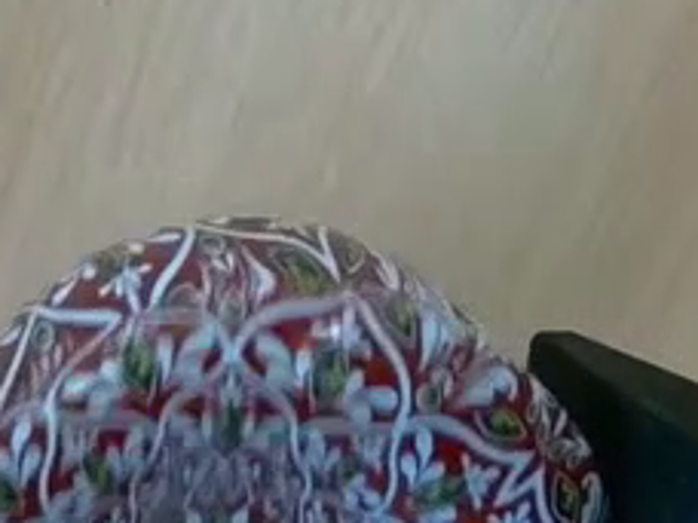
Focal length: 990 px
Guess how far the squat pink patterned holder at column 273, row 521 is from the lens.
=> ~8.0cm
From the camera's point of view, which is nearer: the spot at column 393, row 454 or the spot at column 466, row 221?
=> The spot at column 393, row 454
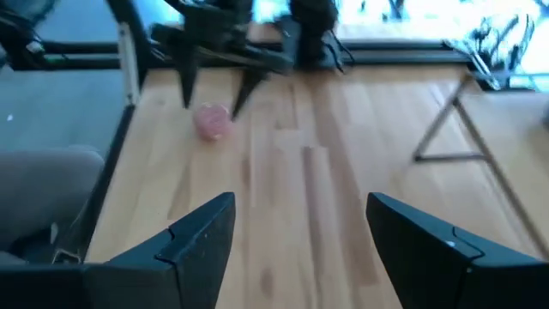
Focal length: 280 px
Guess how far the pink holder at column 211, row 120 is from the lens.
=> ~47.8cm
From the camera's point of view, which is nearer: the spot at column 173, row 30 or the spot at column 259, row 187?
=> The spot at column 173, row 30
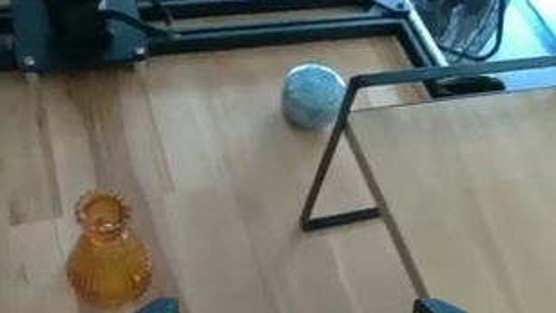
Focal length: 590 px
Guess how far the spot at column 86, row 225 is from the lens.
=> ~40.2cm
From the camera's point of view, which is nearer: the amber holder at column 105, row 248 or the spot at column 431, row 87?
=> The amber holder at column 105, row 248
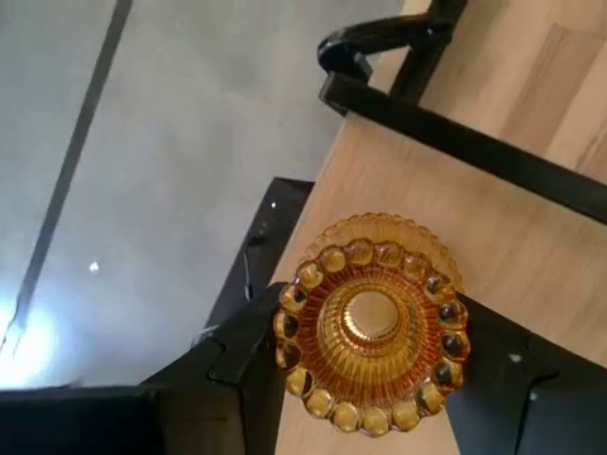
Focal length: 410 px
Guess how far the amber flask-shaped candle stick holder at column 369, row 321 is from the lens.
=> ~8.1cm
From the camera's point of view, which is nearer: the spot at column 191, row 188 or the spot at column 548, row 48?
=> The spot at column 548, row 48
